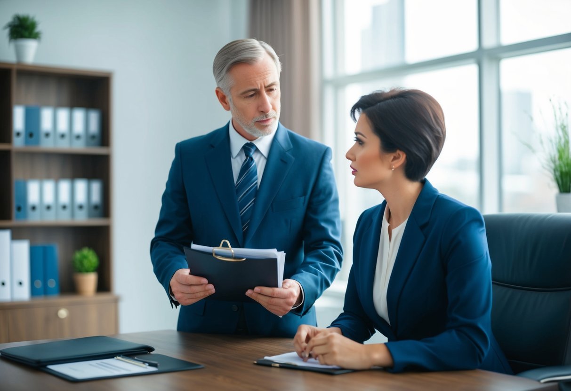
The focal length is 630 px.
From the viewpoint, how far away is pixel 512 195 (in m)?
3.48

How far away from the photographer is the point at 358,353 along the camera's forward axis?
1463 millimetres

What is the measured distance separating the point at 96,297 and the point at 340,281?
1671 mm

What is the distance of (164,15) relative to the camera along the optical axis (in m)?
4.75

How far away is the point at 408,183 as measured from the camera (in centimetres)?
177

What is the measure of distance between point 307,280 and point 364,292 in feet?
0.69

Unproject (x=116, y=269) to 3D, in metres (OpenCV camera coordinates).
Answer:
(-1.22, 0.53, 4.55)

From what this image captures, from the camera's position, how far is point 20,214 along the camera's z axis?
384 cm

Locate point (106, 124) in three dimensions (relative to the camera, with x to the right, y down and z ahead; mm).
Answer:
(-1163, -464, 4102)

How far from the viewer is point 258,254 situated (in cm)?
166

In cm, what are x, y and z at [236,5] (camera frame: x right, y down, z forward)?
(-39, -151, 502)

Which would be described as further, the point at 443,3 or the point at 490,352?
the point at 443,3

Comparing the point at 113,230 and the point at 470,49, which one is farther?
the point at 113,230

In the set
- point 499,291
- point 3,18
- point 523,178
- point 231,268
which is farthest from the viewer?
point 3,18

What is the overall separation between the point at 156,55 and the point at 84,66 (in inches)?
22.2

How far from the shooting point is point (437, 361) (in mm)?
1471

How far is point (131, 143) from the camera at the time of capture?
4613 mm

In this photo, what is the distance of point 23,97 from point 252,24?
1751mm

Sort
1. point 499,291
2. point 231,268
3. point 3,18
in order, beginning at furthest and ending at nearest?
point 3,18 > point 499,291 > point 231,268

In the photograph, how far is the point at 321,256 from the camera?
2072 mm

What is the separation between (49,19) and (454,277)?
3.66 m

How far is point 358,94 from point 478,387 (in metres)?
3.32

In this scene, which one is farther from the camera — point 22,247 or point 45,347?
point 22,247
